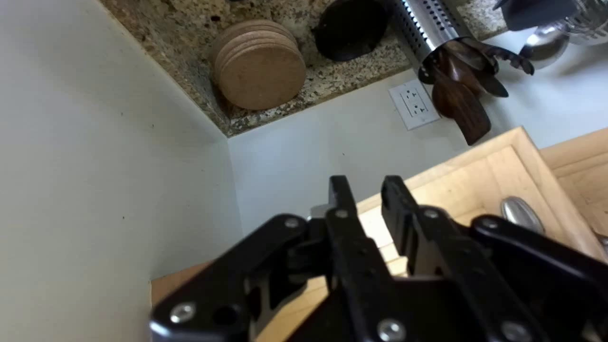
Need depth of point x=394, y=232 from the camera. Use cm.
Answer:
15.7 centimeters
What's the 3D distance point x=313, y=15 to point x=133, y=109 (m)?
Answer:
0.403 meters
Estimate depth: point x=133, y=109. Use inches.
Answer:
18.6 inches
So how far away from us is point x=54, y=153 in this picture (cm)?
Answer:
31.8 centimeters
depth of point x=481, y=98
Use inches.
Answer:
23.2 inches
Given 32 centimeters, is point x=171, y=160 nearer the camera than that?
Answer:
No
